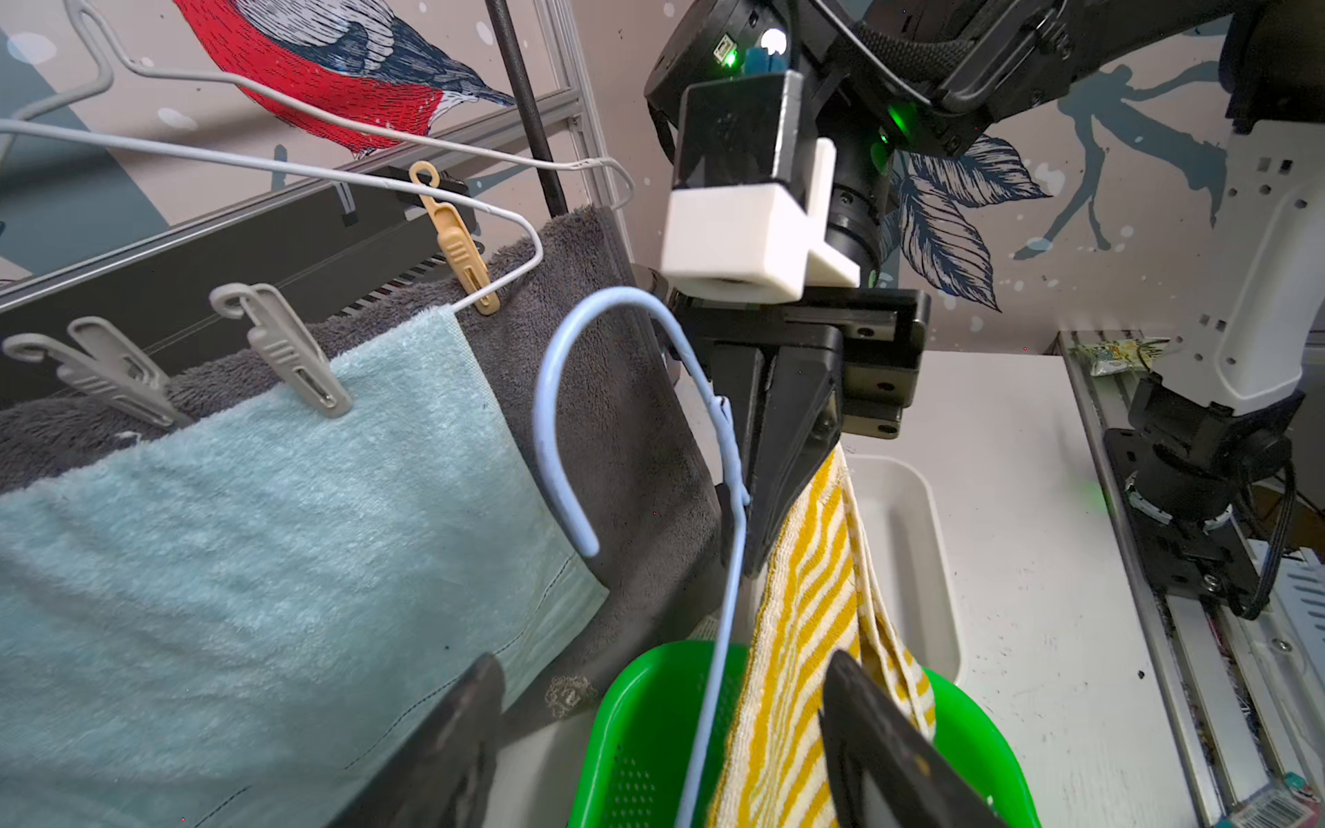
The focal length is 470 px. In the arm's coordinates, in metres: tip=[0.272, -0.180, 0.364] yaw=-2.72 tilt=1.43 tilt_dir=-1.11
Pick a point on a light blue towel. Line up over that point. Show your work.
Light blue towel: at (251, 537)
Going straight down, the gripper lands: below the picture
Offset right in the picture ~ -0.200 m
Offset up in the picture ~ 0.093 m
Picture right, in the arm's axes = (cos(yaw), sin(yaw)) = (cos(-2.72), sin(-2.72)) = (-0.912, -0.409)
Picture up, in the arm's axes = (-sin(yaw), cos(yaw)) = (0.409, -0.912)
Move = offset right * picture right + offset up * picture up = -0.200 * (-0.912, -0.409) + 0.093 * (0.409, -0.912) = (0.220, -0.003) m
Goal = tip + move = (0.272, -0.180) + (0.220, -0.003) = (0.492, -0.183) m
Distance to move = sqrt(0.220**2 + (-0.003)**2) = 0.220 m
Lined up to begin with (within 0.02 m)? 0.220 >= 0.02, so no
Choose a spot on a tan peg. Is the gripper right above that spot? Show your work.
Tan peg: at (459, 245)
Going straight down, the gripper lands: below the picture
Offset right in the picture ~ -0.091 m
Offset up in the picture ~ 0.186 m
Picture right, in the arm's axes = (cos(yaw), sin(yaw)) = (cos(-2.72), sin(-2.72)) = (-0.912, -0.409)
Picture up, in the arm's axes = (-sin(yaw), cos(yaw)) = (0.409, -0.912)
Move = offset right * picture right + offset up * picture up = -0.091 * (-0.912, -0.409) + 0.186 * (0.409, -0.912) = (0.159, -0.132) m
Goal = tip + move = (0.272, -0.180) + (0.159, -0.132) = (0.431, -0.312) m
Distance to move = sqrt(0.159**2 + (-0.132)**2) = 0.207 m
Lined up (within 0.02 m)? 0.207 >= 0.02, so no
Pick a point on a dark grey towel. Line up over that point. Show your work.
Dark grey towel: at (624, 401)
Going straight down, the gripper lands: below the picture
Offset right in the picture ~ -0.046 m
Offset up in the picture ~ 0.220 m
Picture right, in the arm's axes = (cos(yaw), sin(yaw)) = (cos(-2.72), sin(-2.72)) = (-0.912, -0.409)
Picture up, in the arm's axes = (-sin(yaw), cos(yaw)) = (0.409, -0.912)
Move = offset right * picture right + offset up * picture up = -0.046 * (-0.912, -0.409) + 0.220 * (0.409, -0.912) = (0.132, -0.182) m
Goal = tip + move = (0.272, -0.180) + (0.132, -0.182) = (0.404, -0.362) m
Distance to move = sqrt(0.132**2 + (-0.182)**2) = 0.225 m
Lined up to begin with (within 0.02 m)? 0.225 >= 0.02, so no
